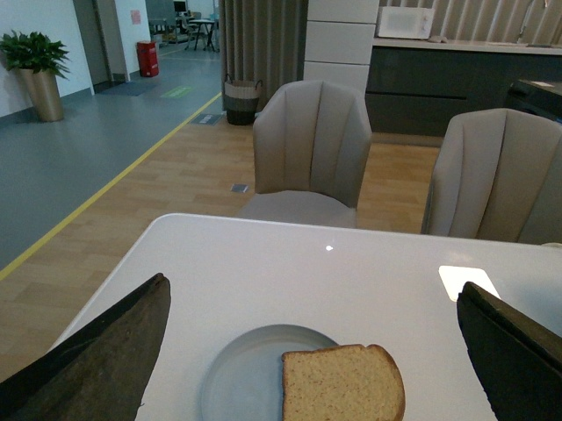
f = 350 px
To point right at the plate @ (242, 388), I need to shift 5.6 cm to the left and 33.9 cm down.
Relative to my fingers, the bread @ (346, 381) is on my right.
Only counting the approach direction, the bread @ (346, 381) is forward of the fingertip plane by 18.0 cm.
Along the gripper's pointing direction, the plate lies ahead of the fingertips by 19.4 cm.
